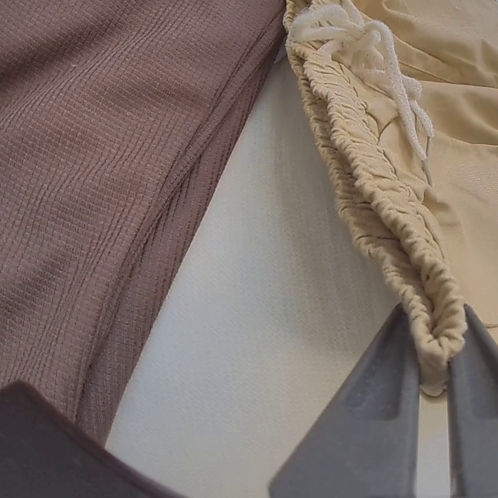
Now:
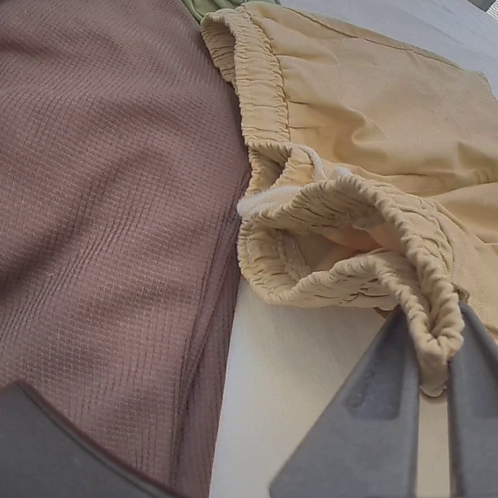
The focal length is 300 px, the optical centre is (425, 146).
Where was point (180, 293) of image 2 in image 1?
[192, 98]
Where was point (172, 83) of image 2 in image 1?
out of view
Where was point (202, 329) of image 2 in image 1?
[203, 133]
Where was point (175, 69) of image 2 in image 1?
out of view
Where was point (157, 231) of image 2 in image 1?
[185, 39]
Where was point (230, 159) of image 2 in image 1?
out of view
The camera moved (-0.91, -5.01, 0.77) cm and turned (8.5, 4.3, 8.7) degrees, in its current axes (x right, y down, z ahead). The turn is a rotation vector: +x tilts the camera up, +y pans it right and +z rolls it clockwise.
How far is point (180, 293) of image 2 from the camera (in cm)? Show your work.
Match in image 1: (192, 98)
Lens distortion: too large to triangulate
Estimated depth ≈ 9.4 cm
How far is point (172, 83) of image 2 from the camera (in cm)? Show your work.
Match in image 1: out of view, so can't triangulate
Estimated depth ≈ 12.8 cm
